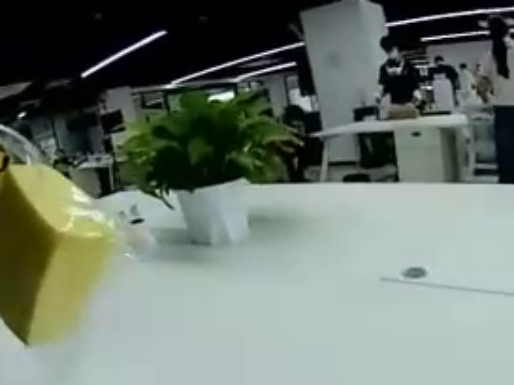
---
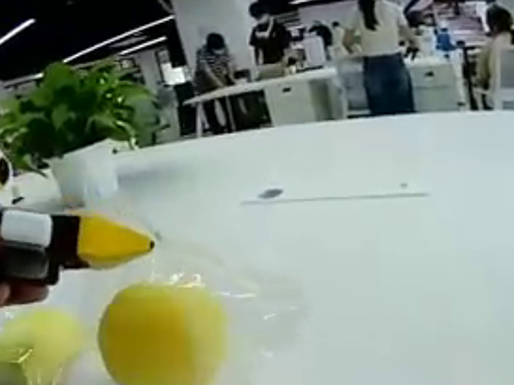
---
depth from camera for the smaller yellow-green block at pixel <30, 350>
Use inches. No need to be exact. 11 in
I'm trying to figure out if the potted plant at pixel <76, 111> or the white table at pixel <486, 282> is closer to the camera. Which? The white table
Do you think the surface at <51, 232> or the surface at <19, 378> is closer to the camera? The surface at <51, 232>
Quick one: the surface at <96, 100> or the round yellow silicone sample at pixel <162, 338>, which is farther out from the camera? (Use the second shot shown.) The surface at <96, 100>
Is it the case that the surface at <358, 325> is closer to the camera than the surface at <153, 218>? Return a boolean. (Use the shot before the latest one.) True
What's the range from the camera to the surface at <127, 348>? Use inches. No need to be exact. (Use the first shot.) 18 in
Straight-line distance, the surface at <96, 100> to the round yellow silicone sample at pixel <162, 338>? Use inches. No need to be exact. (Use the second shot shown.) 27 in
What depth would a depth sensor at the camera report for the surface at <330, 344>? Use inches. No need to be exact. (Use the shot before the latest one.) 16 in
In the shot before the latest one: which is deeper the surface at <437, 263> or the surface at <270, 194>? The surface at <270, 194>
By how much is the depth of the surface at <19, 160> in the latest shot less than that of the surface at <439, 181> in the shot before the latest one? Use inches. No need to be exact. 87 in
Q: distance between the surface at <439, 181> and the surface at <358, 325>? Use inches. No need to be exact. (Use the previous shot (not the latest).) 115 in
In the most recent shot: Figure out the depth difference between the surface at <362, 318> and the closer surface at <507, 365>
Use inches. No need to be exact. 4 in
